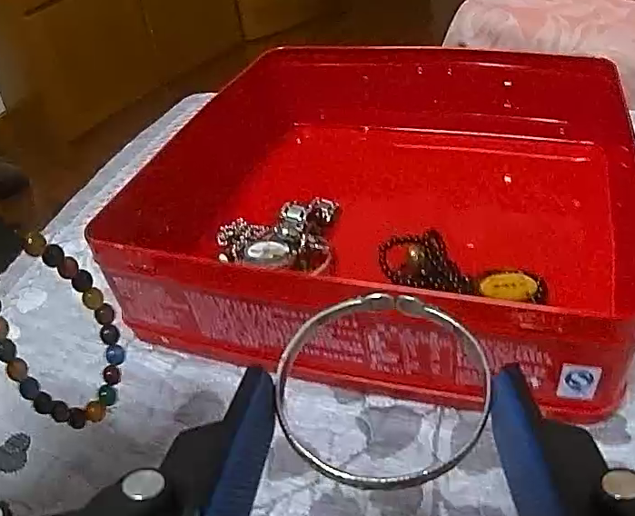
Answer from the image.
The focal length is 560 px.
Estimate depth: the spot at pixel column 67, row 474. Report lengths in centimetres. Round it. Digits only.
23

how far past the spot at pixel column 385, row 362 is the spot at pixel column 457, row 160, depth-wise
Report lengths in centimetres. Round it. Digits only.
15

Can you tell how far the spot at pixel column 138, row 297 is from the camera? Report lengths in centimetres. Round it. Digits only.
26

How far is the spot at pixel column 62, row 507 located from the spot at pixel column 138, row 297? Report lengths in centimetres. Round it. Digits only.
11

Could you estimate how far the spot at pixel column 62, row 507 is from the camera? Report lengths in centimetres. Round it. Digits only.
21

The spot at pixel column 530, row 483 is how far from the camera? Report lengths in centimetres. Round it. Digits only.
9

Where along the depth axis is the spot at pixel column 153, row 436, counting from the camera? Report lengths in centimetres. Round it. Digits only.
24

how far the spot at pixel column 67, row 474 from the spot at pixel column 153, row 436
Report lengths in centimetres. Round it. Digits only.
5

